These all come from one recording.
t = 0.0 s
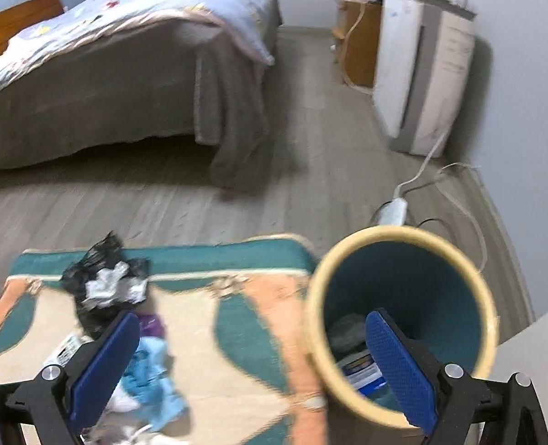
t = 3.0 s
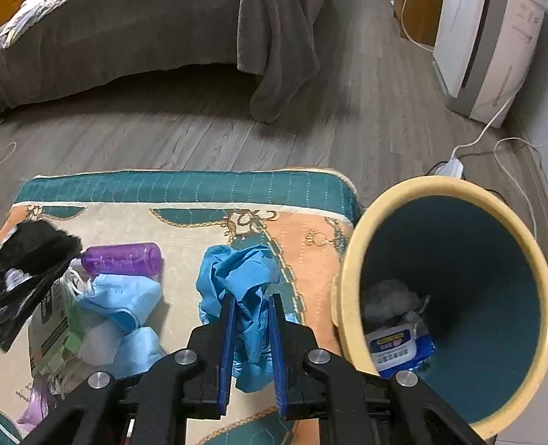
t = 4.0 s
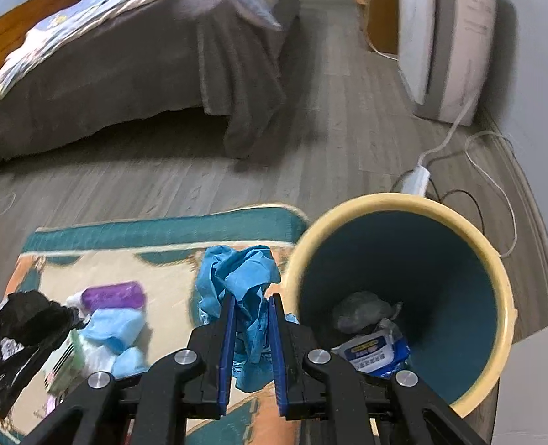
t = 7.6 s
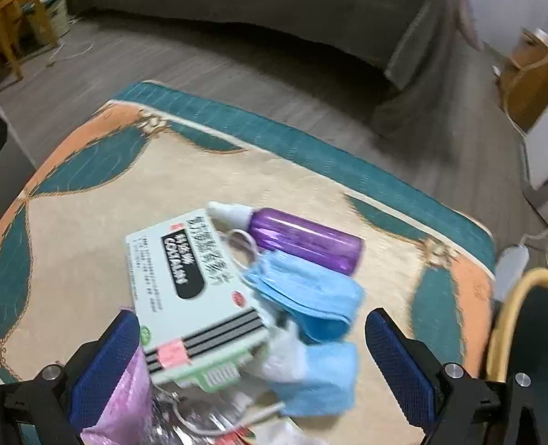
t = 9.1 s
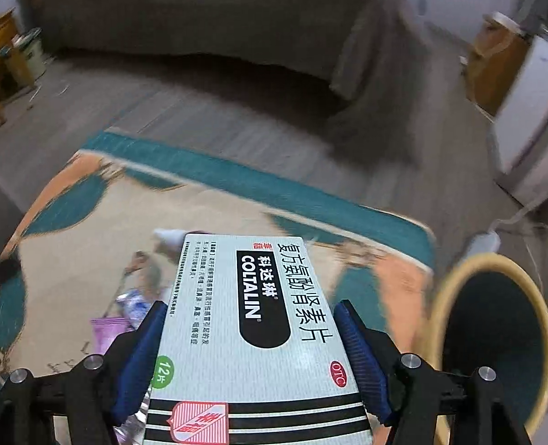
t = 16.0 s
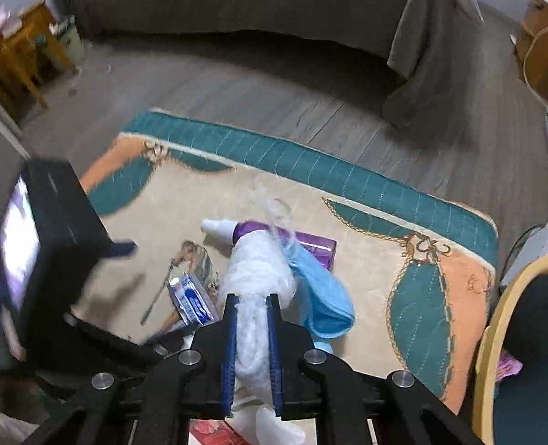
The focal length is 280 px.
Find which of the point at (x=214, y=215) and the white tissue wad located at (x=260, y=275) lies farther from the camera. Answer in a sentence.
The point at (x=214, y=215) is more distant.
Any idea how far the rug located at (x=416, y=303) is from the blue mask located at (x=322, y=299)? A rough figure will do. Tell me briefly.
Approximately 11 cm.
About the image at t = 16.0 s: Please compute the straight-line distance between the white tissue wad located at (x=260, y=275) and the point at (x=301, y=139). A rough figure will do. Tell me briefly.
Around 56 cm.
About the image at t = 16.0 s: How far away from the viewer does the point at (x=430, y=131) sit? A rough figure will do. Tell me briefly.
Close to 64 cm.
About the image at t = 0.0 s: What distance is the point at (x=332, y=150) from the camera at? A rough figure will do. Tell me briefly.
Close to 94 cm.
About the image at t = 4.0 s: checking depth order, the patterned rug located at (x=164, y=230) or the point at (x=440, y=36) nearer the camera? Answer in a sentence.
The patterned rug located at (x=164, y=230) is closer.
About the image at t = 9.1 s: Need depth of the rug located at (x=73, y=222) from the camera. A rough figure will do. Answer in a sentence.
The depth is 29 cm.
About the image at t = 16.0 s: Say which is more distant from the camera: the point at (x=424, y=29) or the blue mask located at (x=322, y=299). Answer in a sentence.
The point at (x=424, y=29) lies farther out.
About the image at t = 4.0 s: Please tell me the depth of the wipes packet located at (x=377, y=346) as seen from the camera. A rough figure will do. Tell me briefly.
42 cm.
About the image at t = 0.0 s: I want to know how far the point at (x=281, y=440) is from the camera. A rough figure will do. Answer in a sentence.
It's 21 cm away.
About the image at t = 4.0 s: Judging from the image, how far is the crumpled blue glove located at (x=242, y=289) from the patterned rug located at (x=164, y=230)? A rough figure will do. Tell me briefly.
Around 26 cm.
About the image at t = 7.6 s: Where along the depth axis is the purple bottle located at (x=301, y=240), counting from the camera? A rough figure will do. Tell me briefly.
Roughly 21 cm from the viewpoint.
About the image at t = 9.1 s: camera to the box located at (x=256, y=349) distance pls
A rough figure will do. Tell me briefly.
Depth: 9 cm.
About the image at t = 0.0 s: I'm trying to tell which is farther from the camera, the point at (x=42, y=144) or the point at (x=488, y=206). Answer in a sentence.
The point at (x=42, y=144) is the farther one.
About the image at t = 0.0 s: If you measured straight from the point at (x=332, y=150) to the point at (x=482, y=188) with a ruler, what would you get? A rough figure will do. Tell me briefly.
Roughly 54 cm.
